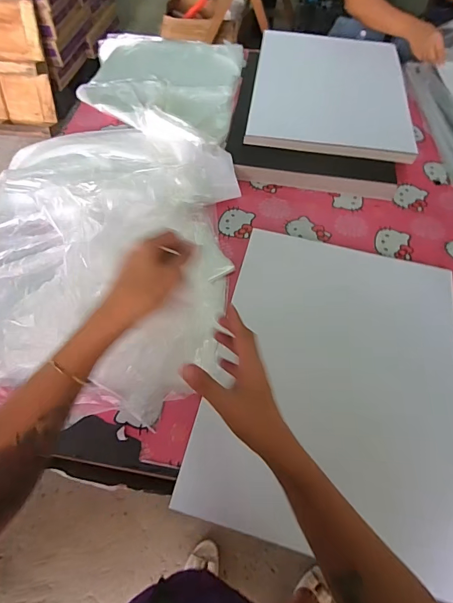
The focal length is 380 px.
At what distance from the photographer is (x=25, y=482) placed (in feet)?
1.108

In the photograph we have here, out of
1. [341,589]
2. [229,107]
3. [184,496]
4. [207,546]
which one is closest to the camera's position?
[341,589]

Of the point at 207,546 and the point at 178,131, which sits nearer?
the point at 178,131

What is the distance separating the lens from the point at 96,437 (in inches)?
31.38

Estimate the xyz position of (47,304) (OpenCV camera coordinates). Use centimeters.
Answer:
(-28.5, 0.4, 59.9)

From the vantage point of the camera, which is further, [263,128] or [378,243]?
[263,128]

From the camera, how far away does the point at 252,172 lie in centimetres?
88.9

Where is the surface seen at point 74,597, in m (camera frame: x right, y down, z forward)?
(-0.473, 0.911, 1.213)

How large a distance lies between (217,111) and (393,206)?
20.33 inches

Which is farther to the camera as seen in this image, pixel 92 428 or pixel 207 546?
pixel 207 546

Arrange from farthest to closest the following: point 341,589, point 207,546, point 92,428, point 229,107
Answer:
point 207,546 > point 229,107 > point 92,428 > point 341,589

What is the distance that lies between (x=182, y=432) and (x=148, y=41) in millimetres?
1222

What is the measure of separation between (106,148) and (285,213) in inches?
17.59

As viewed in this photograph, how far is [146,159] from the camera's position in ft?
2.839

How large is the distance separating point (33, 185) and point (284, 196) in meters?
0.553

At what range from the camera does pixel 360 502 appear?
558 mm

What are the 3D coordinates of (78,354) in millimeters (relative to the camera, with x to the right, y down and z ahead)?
(-138, 49, 355)

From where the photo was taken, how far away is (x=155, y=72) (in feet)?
3.596

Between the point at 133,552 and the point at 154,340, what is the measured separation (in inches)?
39.59

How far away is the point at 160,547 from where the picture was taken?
1266 mm

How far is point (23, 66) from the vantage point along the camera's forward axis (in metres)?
2.156

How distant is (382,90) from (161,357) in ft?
2.972

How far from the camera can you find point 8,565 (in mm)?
1219
